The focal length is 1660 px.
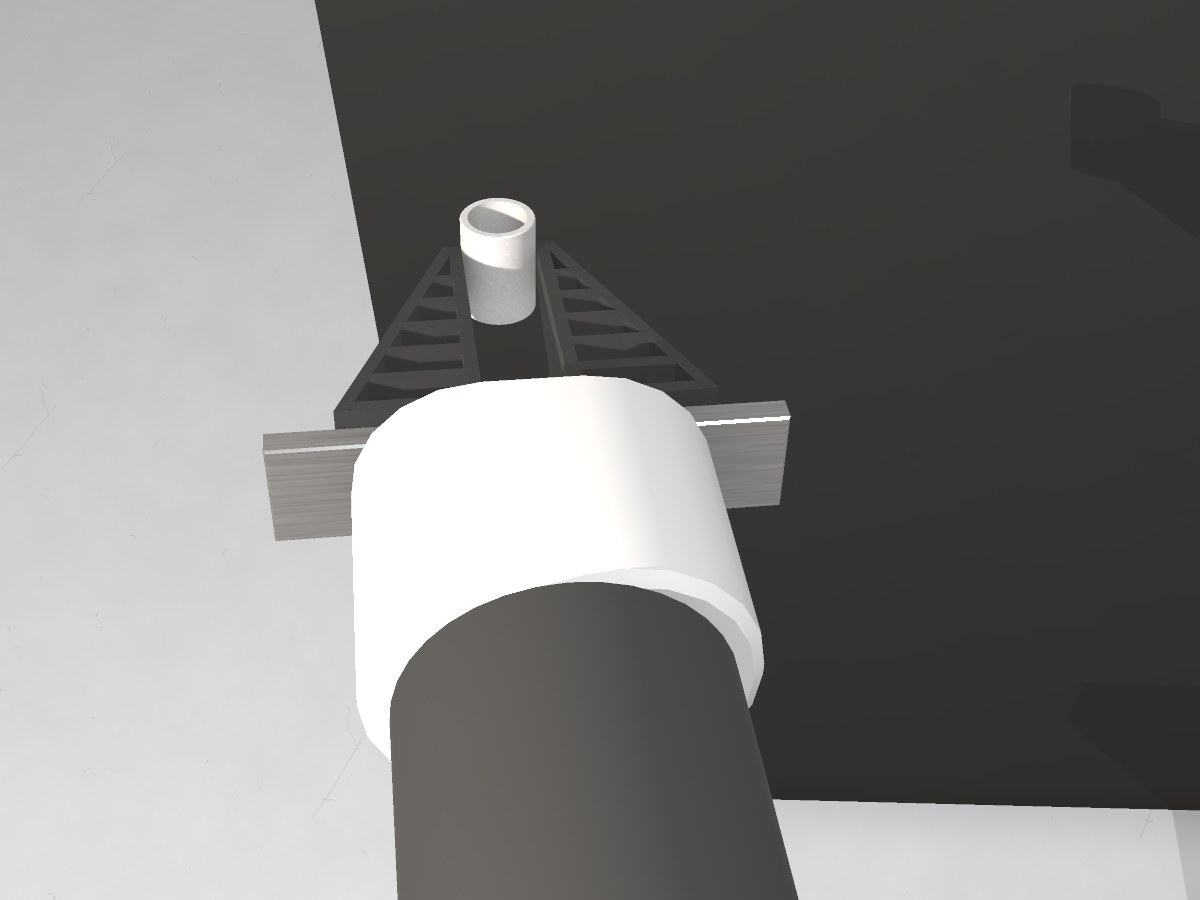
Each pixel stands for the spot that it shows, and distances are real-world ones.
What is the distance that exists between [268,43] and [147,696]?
2.289 ft

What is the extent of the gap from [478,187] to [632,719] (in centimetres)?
45.1

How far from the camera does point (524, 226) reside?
0.38 meters

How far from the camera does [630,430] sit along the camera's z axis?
29.9 cm

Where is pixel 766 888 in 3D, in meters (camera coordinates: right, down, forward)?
(0.023, 0.061, 0.231)

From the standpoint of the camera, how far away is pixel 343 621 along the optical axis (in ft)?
4.09

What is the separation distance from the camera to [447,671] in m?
0.26

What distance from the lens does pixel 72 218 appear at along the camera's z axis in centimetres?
148.2

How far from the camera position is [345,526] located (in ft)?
1.08

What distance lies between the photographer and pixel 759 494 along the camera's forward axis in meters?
0.34

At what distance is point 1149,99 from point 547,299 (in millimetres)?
347

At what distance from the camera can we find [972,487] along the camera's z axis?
834 mm

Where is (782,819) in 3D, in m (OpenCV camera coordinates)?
(0.127, 0.257, 1.155)

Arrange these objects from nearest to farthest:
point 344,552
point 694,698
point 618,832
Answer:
1. point 618,832
2. point 694,698
3. point 344,552

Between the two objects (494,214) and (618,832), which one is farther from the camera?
(494,214)

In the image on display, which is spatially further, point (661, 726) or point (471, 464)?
point (471, 464)

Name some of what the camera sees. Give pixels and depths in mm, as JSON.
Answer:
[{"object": "cap", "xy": [499, 260], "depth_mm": 376}]

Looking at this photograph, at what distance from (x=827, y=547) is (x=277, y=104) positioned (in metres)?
0.88
